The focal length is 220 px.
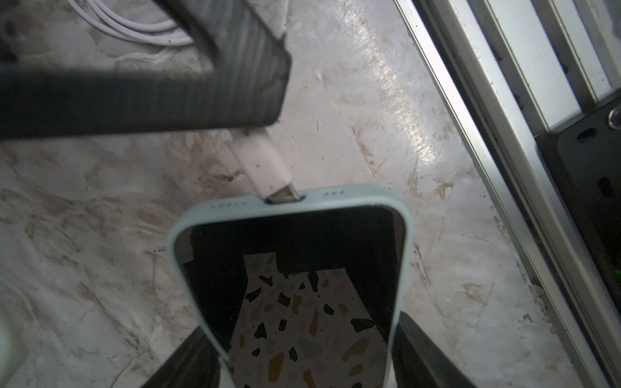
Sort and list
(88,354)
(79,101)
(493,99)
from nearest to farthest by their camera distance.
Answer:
1. (79,101)
2. (493,99)
3. (88,354)

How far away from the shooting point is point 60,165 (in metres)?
0.18

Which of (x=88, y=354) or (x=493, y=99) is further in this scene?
(x=88, y=354)

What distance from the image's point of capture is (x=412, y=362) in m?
0.07

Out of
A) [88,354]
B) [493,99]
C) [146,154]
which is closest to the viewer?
[493,99]

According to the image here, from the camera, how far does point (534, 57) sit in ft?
0.47

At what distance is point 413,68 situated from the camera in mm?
150

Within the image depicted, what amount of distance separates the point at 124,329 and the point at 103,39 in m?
0.23

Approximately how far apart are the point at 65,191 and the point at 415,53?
292mm

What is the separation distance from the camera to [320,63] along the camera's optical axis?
154 mm

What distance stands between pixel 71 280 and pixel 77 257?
2.3cm

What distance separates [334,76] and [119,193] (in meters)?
0.19

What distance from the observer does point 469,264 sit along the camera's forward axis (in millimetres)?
161

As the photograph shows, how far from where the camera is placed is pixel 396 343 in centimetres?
7.8

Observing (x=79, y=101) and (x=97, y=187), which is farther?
(x=97, y=187)

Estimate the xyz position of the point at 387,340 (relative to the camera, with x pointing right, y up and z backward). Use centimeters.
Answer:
(2.9, -5.1, -8.0)

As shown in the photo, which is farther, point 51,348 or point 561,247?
point 51,348

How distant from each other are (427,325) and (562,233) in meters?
0.11

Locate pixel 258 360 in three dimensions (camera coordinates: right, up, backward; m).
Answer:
(-0.021, -0.062, -0.084)

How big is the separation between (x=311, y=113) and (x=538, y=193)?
0.17 meters

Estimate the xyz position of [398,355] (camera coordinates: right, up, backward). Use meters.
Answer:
(0.031, -0.054, -0.076)

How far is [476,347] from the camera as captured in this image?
16.8 centimetres

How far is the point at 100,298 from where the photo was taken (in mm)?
189
